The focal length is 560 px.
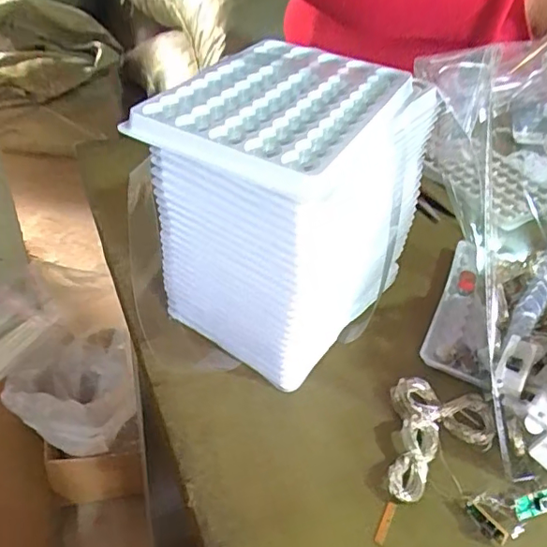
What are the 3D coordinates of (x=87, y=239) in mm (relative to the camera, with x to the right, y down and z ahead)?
(-540, -99, 1619)

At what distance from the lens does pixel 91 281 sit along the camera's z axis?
1097 mm

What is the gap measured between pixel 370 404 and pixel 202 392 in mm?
93

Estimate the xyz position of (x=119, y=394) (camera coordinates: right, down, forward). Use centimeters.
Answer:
(-23.5, 18.5, 85.1)

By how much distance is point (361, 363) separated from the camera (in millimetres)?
330

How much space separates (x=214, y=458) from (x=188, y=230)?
0.116 metres

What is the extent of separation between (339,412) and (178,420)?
86 mm

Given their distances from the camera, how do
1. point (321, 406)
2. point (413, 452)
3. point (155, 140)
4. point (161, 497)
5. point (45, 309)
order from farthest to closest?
point (45, 309) → point (161, 497) → point (321, 406) → point (413, 452) → point (155, 140)

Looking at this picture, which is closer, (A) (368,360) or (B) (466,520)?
(B) (466,520)

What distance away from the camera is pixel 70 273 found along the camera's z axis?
1.105 meters

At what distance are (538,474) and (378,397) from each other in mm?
86

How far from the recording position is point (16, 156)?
2102 mm

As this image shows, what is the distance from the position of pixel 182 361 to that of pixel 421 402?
13.4 cm

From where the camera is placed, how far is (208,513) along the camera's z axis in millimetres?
253

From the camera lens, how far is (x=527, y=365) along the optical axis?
0.881 feet

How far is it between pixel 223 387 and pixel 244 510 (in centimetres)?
7.1

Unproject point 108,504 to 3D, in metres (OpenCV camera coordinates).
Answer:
(-0.295, 0.412, 0.997)

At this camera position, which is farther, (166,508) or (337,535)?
(166,508)

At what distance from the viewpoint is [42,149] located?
79.11 inches

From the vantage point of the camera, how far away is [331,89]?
0.280 metres

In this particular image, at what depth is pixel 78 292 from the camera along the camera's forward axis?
113.2cm

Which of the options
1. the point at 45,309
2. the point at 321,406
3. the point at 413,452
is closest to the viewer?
the point at 413,452
